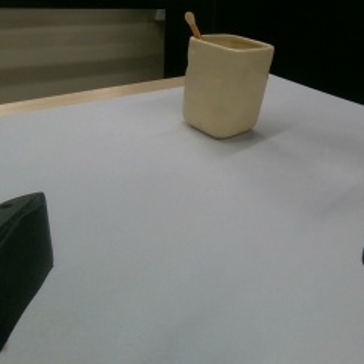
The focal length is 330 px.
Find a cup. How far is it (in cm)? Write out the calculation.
Location: (226, 85)
Endpoints: (185, 77), (262, 95)
Span in the image = √((262 - 185)² + (95 - 77)²) = 79 px
True span ≈ 9.8 cm
Depth = focal length × true span / span in the image = 330 × 9.8 / 79 = 40.9 cm
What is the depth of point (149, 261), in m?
0.237
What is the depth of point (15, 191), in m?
0.290
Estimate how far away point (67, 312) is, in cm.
19.7
